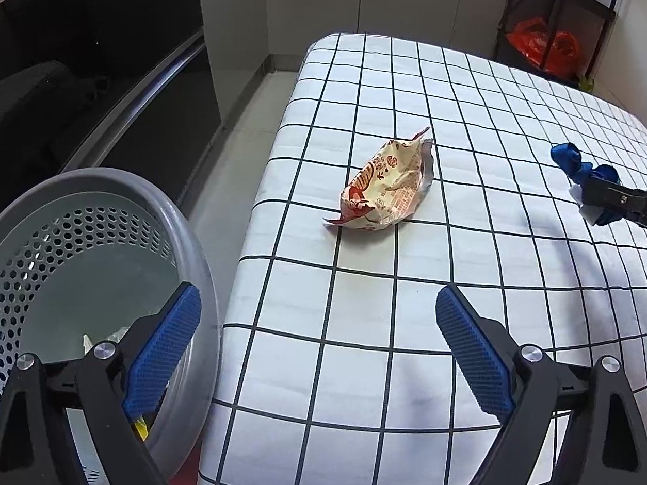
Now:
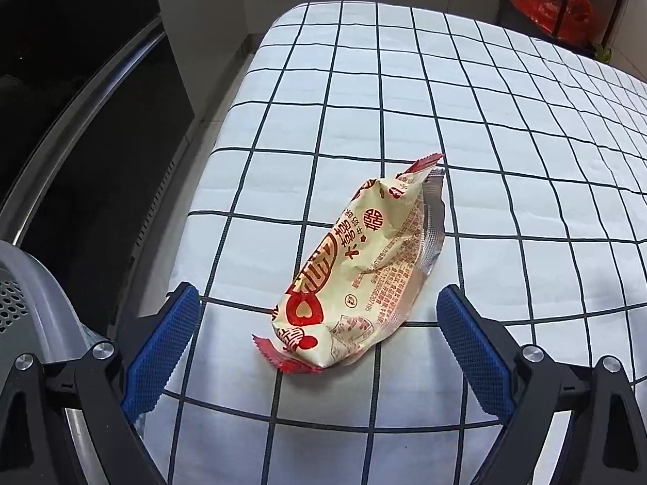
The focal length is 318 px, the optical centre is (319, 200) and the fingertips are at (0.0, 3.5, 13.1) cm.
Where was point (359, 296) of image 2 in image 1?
[385, 200]
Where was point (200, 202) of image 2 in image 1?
[279, 153]
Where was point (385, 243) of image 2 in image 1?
[398, 174]
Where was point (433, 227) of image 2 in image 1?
[426, 171]
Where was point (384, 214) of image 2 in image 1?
[398, 159]
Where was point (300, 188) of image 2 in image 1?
[344, 149]
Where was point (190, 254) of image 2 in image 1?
[276, 180]
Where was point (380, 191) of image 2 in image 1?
[396, 145]
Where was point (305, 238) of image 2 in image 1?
[350, 174]
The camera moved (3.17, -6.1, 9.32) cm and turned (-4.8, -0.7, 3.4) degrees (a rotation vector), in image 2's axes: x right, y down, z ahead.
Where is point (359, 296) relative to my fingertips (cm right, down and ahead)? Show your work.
Match in image 1: (385, 200)
Lens distortion: small
With the camera's turn undone = (385, 200) rotated by (4.8, 0.7, -3.4) degrees = (388, 169)
Parallax in y = 169 - 296 = -127 px
Pixels from centre = 169 - 200 = -31 px
Depth = (focal length · move down - pixels from centre · move ahead) / parallax = (318 · (-6.1) - (-31) · 9.32) / (-127) = (-1939.8 - (-288.92)) / (-127) = -1650.88 / (-127) = 13.0 cm
Right of the camera ≈ 1.7 cm
Down from the camera ≈ 4.1 cm
Offset = (right, down, depth) - fingertips = (1.7, 4.1, 13.0) - (0.0, 3.5, 13.1) = (1.7, 0.6, -0.1) cm
Between the fingers? yes
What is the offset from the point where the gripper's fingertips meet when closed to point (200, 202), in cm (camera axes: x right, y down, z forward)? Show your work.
Match in image 1: (279, 153)
Lens distortion: small
With the camera's turn undone = (279, 153) rotated by (4.8, 0.7, -3.4) degrees = (279, 128)
Parallax in x = 279 - 200 = 79 px
Pixels from centre = 279 - 319 = -40 px
Depth = (focal length · move right - pixels from centre · move ahead) / parallax = (318 · 3.17 - (-40) · 9.32) / 79 = (1008.06 - (-372.8)) / 79 = 1380.86 / 79 = 17.5 cm
Right of the camera ≈ -6.9 cm
Down from the camera ≈ 0.1 cm
Offset = (right, down, depth) - fingertips = (-6.9, 0.1, 17.5) - (0.0, 3.5, 13.1) = (-6.9, -3.4, 4.4) cm
Between the fingers? no
